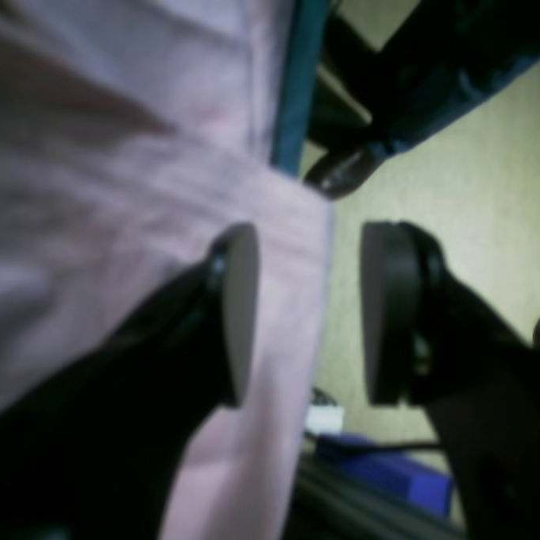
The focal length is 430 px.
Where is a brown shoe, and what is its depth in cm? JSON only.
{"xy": [338, 173], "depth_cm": 105.7}
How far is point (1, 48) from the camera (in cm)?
11.2
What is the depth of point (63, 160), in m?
0.120
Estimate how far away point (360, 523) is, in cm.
23.5
